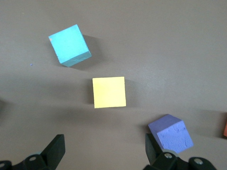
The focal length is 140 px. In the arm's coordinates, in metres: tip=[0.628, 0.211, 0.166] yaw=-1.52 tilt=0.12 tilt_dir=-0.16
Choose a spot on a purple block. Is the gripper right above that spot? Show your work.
Purple block: pixel (171, 133)
Going straight down, the gripper lands at: (107, 110)
Gap right in the picture: about 0.130 m
Gap up in the picture: about -0.042 m
Picture right, in the arm's axes = (cos(yaw), sin(yaw)) = (cos(-1.52), sin(-1.52)) = (0.051, -0.999)
Picture up, in the arm's axes = (-sin(yaw), cos(yaw)) = (0.999, 0.051)
Move = gap right * picture right + gap up * picture up = 0.130 * (0.051, -0.999) + (-0.042) * (0.999, 0.051) = (-0.035, -0.132) m
Goal = tip + move = (0.628, 0.211) + (-0.035, -0.132) = (0.593, 0.079) m
Length of the move = sqrt((-0.035)^2 + (-0.132)^2) = 0.137 m
Lined up (within 0.02 m)? 0.137 >= 0.02, so no
